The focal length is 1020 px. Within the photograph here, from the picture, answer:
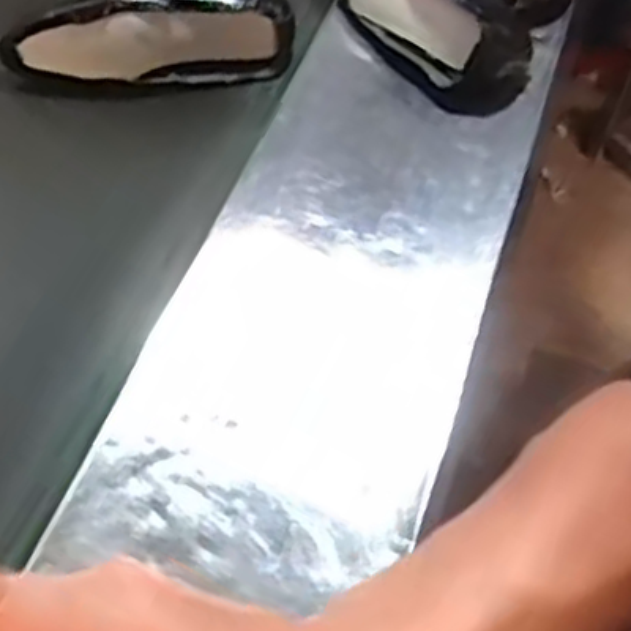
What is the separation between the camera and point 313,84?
978 mm

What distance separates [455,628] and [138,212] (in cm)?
76.8

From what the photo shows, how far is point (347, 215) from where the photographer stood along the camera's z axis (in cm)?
88.8

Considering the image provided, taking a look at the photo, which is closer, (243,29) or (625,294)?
(243,29)

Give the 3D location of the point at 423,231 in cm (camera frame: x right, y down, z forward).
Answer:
(9.3, -7.3, 87.5)

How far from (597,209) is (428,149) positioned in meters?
1.01

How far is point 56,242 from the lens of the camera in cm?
106.4

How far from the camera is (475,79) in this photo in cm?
93.2

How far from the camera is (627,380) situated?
39.0 centimetres

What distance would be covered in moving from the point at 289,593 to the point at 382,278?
0.28 meters

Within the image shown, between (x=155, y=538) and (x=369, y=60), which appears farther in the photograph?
(x=369, y=60)

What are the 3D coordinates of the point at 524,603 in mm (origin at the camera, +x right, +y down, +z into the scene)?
(63, 86, 318)

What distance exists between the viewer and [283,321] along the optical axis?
85.3 cm

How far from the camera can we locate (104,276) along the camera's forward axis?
3.409ft

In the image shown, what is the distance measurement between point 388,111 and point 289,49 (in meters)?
0.13

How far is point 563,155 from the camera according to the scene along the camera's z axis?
1.88 meters

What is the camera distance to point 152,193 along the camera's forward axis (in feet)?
3.33

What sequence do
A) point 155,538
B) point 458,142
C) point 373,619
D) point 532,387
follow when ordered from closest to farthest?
point 373,619 < point 155,538 < point 458,142 < point 532,387

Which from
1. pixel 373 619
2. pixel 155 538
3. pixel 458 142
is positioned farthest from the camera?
pixel 458 142

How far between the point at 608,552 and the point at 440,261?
0.53 m

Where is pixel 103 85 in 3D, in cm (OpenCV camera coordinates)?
(-21.1, -22.8, 100.7)

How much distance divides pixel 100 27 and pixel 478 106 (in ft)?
1.21

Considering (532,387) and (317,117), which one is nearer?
(317,117)
